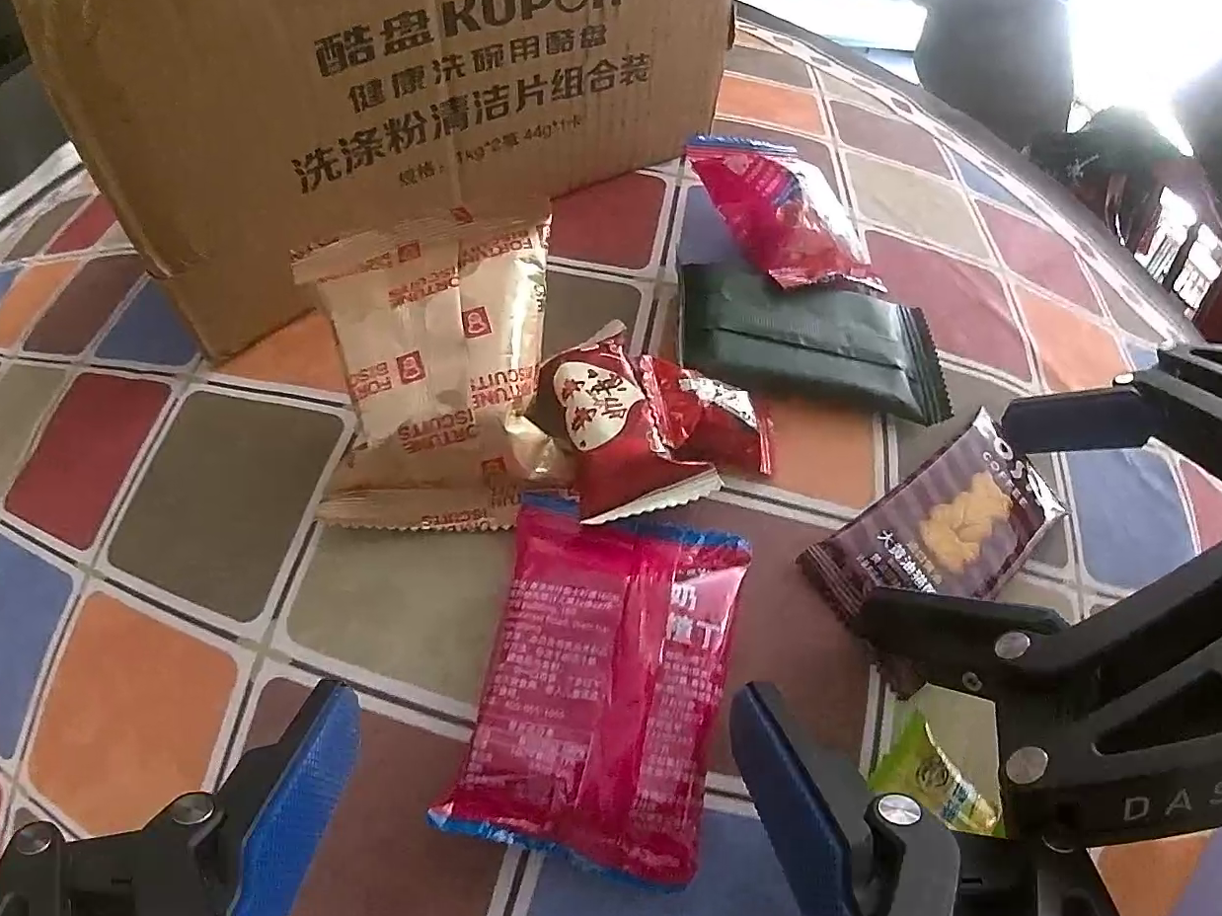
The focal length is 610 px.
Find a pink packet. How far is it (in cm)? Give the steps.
Pixel: (610, 688)
Opposite edges: (491, 657), (717, 717)
Span in the image = sqrt((717 - 491)^2 + (717 - 657)^2) = 234 px
Actual span: about 4.8 cm
Distance from the camera = focal length * actual span / span in the image = 610 * 4.8 / 234 = 12.5 cm
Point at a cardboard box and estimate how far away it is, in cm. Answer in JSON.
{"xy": [394, 87], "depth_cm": 13.7}
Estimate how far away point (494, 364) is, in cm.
12.9
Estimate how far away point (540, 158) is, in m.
0.190
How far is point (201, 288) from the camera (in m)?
0.154
